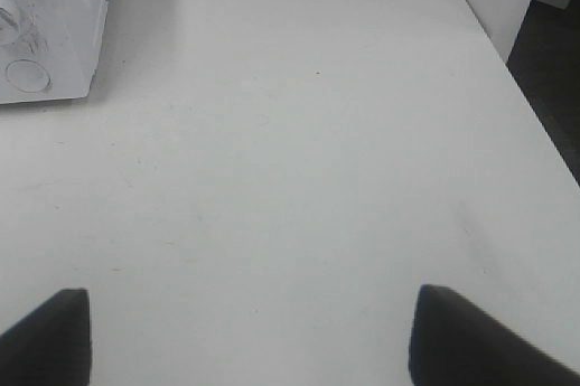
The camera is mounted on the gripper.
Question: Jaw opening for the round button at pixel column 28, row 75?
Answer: Roughly 3.5 cm.

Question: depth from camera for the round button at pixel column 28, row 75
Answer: About 49.4 cm from the camera.

